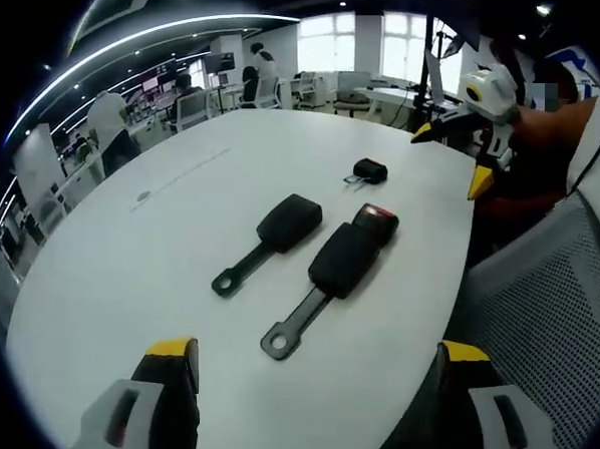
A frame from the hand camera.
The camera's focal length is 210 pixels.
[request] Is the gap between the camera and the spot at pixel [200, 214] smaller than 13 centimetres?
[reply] No
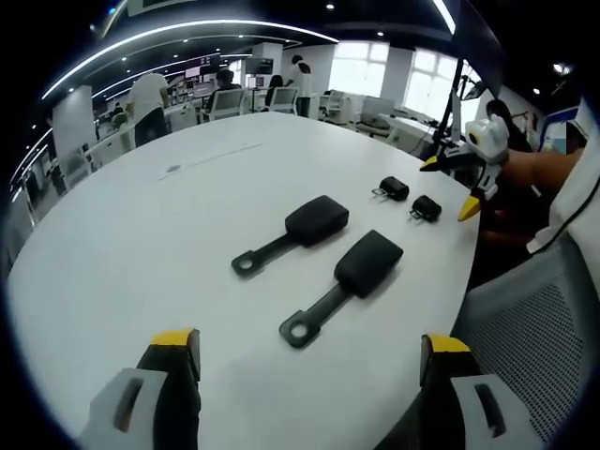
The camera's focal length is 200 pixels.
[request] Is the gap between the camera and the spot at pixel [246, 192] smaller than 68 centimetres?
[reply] Yes
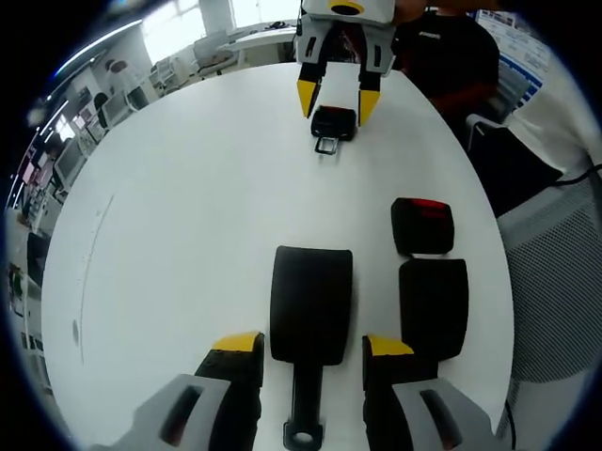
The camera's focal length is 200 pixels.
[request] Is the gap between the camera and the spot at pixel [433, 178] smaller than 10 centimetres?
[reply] No
